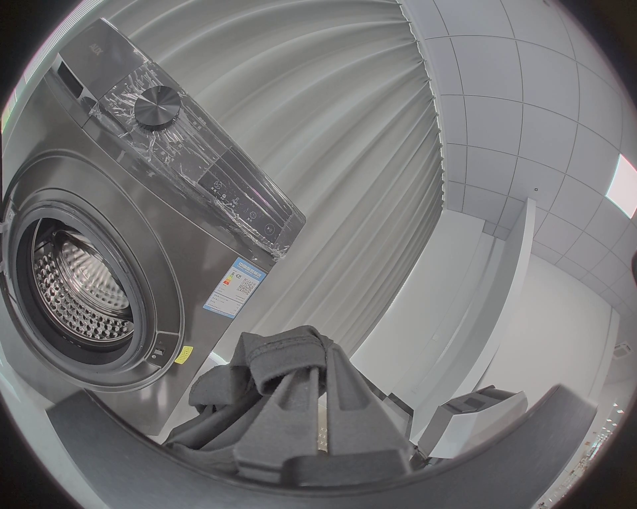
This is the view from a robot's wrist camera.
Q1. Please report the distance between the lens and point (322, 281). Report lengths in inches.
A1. About 43.6 inches.

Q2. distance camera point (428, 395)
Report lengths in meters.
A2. About 1.626 meters.

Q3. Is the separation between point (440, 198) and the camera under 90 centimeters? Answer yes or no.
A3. No.

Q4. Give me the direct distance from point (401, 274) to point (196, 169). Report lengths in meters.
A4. About 2.249 meters.

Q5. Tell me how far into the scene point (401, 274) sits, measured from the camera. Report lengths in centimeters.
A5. About 204.2 centimeters.

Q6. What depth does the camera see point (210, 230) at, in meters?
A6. About 0.221 meters.

